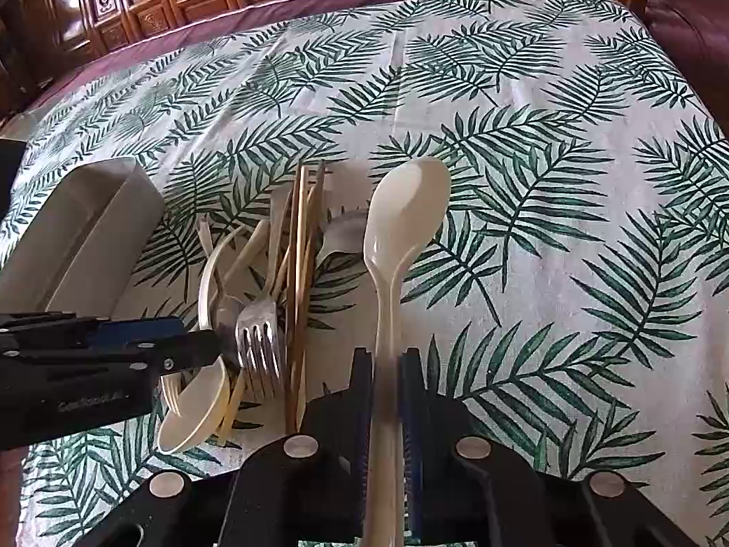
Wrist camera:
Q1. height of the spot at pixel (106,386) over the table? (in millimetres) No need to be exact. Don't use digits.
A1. one hundred three millimetres

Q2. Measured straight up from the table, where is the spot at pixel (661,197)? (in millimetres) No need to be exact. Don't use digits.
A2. zero millimetres

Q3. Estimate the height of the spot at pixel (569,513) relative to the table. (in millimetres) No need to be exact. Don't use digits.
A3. one hundred seventeen millimetres

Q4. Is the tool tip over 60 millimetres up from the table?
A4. yes

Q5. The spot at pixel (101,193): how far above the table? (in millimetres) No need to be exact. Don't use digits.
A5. nineteen millimetres

